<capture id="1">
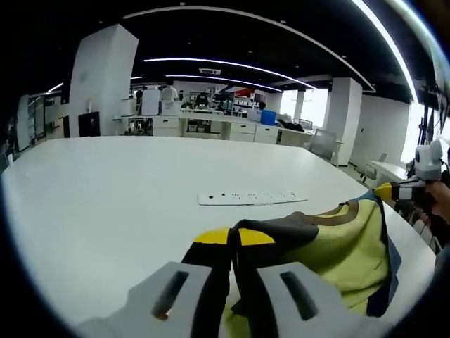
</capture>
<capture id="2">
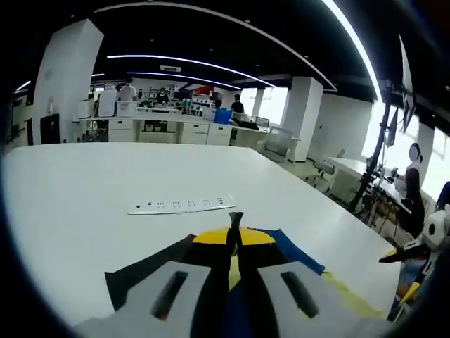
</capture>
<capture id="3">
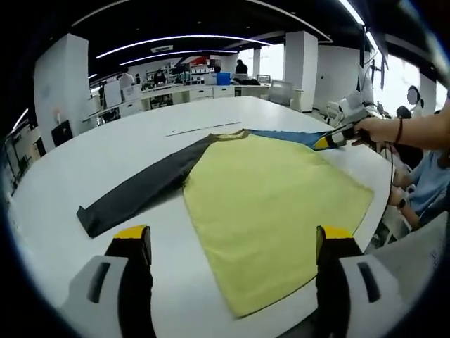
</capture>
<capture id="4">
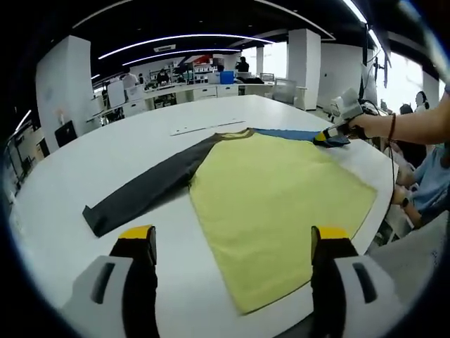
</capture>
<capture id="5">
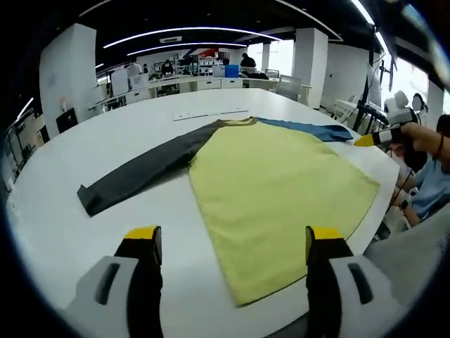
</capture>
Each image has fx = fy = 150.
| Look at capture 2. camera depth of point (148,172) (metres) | 0.47 |
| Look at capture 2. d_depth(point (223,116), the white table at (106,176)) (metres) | 2.09 |
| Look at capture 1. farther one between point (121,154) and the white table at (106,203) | point (121,154) |
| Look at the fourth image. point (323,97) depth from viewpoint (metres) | 3.81 |
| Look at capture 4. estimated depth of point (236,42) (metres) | 4.67 |
